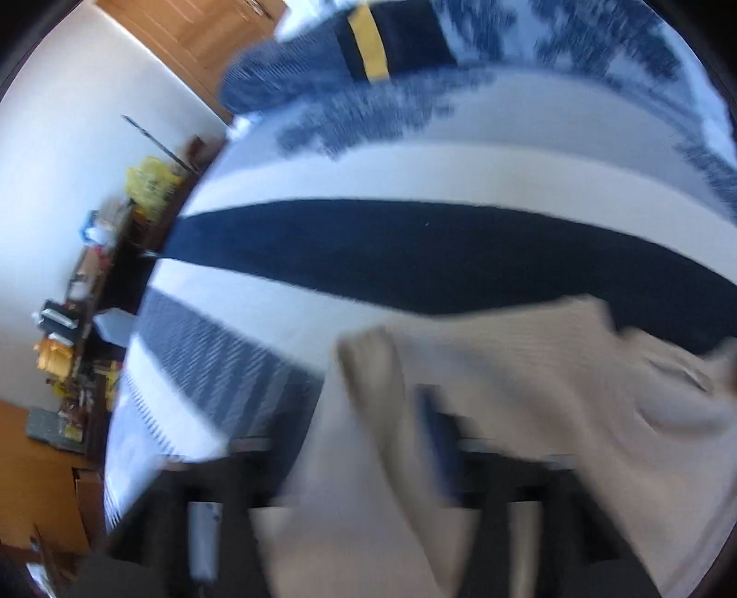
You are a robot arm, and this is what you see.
Query: Pixel [596, 345] is how far from the camera? Answer in cm. Return JSON.
Result: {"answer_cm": 12.3}
Query: Pixel [435, 261] is how far from the camera? Answer in cm. Return JSON.
Result: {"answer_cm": 19.1}
Query: Pixel [381, 76] is how far from the camera? Answer in cm. Return JSON.
Result: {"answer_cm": 33.5}
Query: Pixel [312, 162] is how far from the camera? Answer in cm. Return JSON.
Result: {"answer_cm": 30.8}
Query: Pixel [340, 200] is how far from the camera? Answer in cm. Return JSON.
Result: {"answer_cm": 25.6}
Query: Pixel [505, 284] is how far from the camera? Answer in cm. Return JSON.
Result: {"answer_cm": 16.4}
Query: Depth estimate for pixel [391, 501], please. Answer in cm. Return JSON.
Result: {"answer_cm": 13.0}
